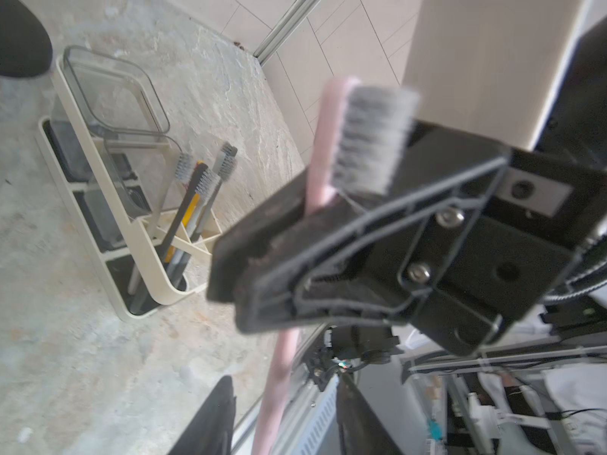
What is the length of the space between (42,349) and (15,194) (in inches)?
5.48

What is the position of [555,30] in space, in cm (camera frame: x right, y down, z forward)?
(7.5, -5.5, 8.4)

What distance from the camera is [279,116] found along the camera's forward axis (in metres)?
0.752

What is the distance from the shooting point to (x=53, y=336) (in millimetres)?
207

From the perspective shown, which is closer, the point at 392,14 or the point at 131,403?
the point at 131,403

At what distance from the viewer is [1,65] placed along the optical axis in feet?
0.807

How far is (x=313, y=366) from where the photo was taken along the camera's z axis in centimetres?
45.8

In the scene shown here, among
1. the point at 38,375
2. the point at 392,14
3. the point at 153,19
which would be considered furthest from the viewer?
the point at 392,14

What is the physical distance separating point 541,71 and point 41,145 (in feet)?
1.274

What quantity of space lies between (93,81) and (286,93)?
0.640 metres

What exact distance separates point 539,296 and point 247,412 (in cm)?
35.4

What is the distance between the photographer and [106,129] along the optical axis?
0.211 meters

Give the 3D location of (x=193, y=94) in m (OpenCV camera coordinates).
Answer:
(-0.212, -0.236, 0.483)

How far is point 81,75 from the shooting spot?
0.225 meters

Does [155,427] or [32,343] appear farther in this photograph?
[155,427]

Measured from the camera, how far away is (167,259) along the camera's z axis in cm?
22.6

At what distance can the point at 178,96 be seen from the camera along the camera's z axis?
44.8cm
